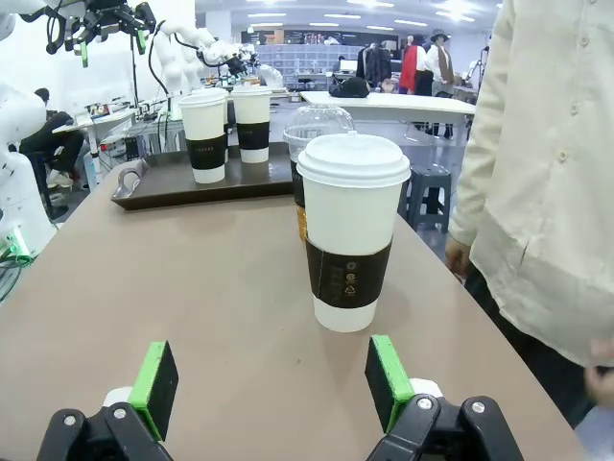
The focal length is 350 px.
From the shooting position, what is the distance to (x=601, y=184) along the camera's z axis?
27.9 centimetres

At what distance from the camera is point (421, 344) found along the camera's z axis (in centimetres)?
30.5

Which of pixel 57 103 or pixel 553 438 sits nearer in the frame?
pixel 553 438

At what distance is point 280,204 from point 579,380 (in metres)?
0.553

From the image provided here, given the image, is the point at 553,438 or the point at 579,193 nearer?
the point at 553,438

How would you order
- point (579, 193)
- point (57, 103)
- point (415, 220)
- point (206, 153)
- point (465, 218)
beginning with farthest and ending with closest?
point (57, 103), point (415, 220), point (206, 153), point (465, 218), point (579, 193)

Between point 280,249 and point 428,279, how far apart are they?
0.634 ft

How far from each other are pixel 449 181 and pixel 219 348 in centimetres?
227.1

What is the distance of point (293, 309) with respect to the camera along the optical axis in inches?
13.90

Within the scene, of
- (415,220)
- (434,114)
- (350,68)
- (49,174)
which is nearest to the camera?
(434,114)

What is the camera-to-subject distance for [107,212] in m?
0.570

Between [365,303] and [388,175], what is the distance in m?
0.121

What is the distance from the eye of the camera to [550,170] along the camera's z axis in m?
0.344

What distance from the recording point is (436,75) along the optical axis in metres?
4.554

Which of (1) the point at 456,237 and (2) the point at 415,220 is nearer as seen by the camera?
(1) the point at 456,237

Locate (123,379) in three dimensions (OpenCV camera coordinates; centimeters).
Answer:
(-16.4, 12.5, 26.2)

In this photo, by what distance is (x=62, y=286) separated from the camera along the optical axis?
0.376 meters

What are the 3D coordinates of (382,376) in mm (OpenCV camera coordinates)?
(24, 44, 105)

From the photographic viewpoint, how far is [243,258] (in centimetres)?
43.8

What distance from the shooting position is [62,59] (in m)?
1.679

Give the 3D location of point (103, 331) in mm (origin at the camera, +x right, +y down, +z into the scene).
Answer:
(-214, 97, 312)

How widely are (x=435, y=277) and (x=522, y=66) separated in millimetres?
308

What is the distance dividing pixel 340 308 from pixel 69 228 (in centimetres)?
51.1
